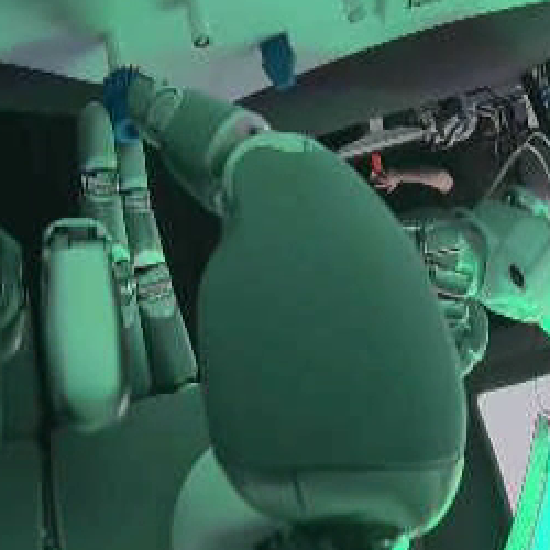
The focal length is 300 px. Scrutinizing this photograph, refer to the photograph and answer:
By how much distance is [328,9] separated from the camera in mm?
141

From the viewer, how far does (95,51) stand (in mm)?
105

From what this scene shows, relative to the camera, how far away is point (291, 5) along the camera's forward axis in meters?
0.128

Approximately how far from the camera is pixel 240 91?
23.2 cm

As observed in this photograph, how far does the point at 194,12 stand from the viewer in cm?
9.9

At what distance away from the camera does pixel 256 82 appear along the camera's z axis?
0.728ft

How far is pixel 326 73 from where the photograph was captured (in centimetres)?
24.7

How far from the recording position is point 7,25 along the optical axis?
6.1cm

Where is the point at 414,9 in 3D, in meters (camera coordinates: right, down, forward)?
(0.095, -0.123, 0.146)

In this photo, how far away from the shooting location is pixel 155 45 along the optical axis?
0.122m
